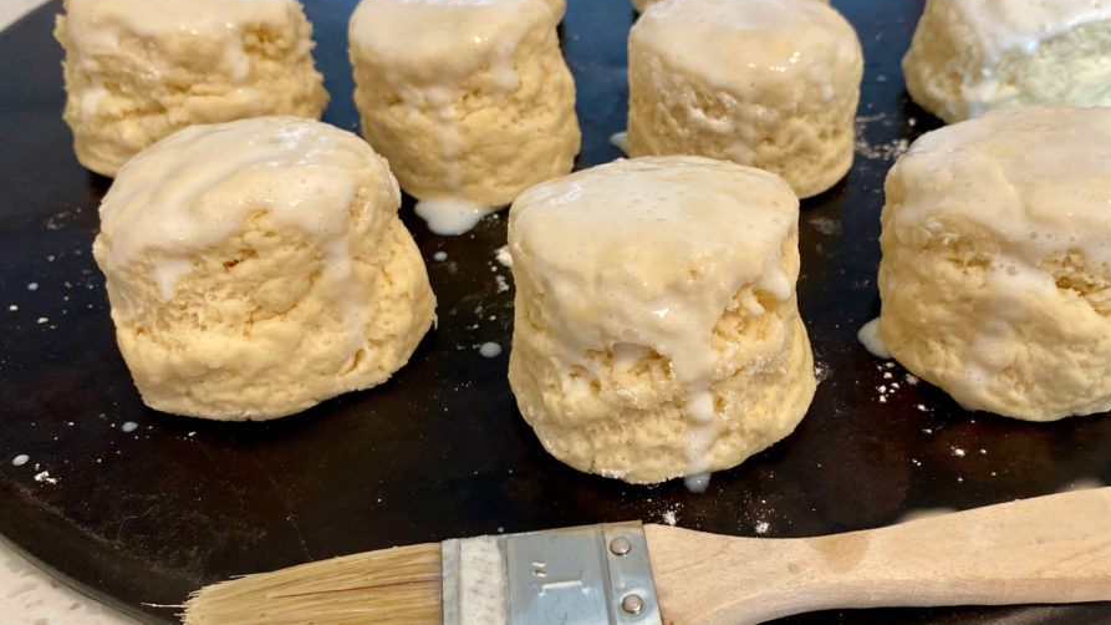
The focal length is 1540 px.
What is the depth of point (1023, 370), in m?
0.283
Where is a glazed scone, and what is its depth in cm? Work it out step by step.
Pixel: (259, 270)
Endpoints: (93, 254), (427, 283)
Apparent size = √((427 - 93)² + (283 - 254)²) = 335 px
Actual size ≈ 6.2 cm
Distance from the camera = focal length × actual size / apparent size = 1540 × 6.2 / 335 = 28.5 cm
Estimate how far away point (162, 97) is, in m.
0.337
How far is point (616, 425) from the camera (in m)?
0.272
